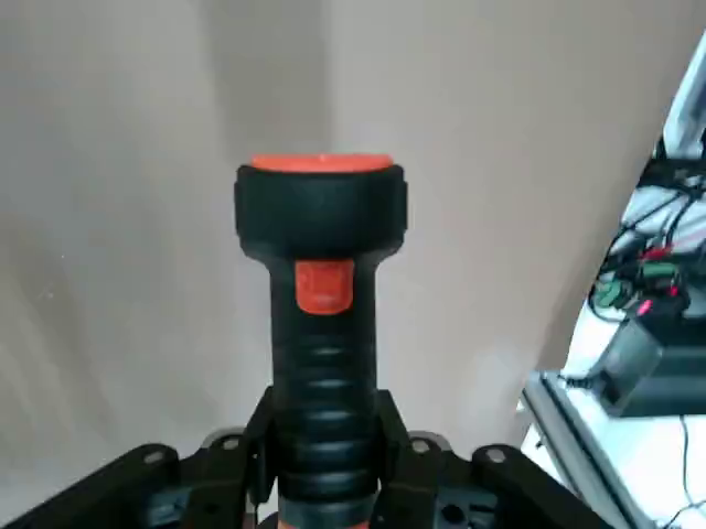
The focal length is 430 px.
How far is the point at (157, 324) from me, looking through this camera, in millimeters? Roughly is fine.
389 mm
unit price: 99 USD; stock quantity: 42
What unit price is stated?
99 USD
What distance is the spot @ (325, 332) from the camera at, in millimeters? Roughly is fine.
118 mm
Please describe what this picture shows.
The picture shows a black and orange object resembling a flashlight between the dark jaws of a gripper, with a plain greyish-beige surface behind it and cables and electronic equipment at the right.
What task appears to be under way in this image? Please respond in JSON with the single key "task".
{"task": "gripping or holding a black and orange handheld object"}
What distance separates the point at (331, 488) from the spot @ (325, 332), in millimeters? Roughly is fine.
44 mm
